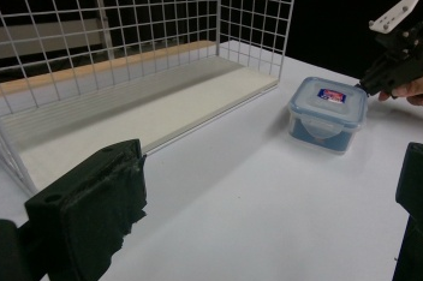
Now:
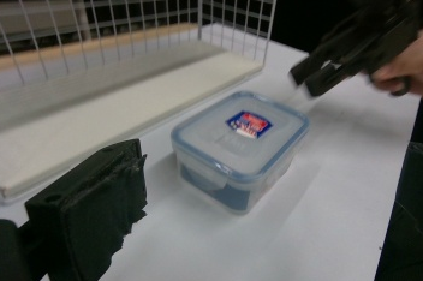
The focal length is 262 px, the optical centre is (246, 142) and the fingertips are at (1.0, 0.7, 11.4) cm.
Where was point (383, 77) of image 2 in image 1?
[405, 95]
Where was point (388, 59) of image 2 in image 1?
[399, 83]
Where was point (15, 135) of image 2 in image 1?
[52, 145]
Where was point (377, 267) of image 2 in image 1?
[393, 277]
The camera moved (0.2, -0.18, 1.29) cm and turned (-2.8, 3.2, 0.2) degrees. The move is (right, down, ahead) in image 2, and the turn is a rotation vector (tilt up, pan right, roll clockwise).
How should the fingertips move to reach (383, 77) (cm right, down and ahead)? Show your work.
In image 1: (405, 95)
Lens distortion: small
Without the rotation = (405, 95) rotated by (2.8, -3.2, -0.2) degrees = (387, 83)
Shift in y = 83 - 77 = 6 px, too small to triangulate
Depth by eye ≈ 28.8 cm
Right of the camera ≈ 15.3 cm
Down from the camera ≈ -7.2 cm
Offset = (right, down, depth) - fingertips = (15.3, -7.2, 28.8) - (1.0, 0.7, 11.4) = (14.3, -7.9, 17.4) cm
If I closed now, would that point be between the fingertips? no
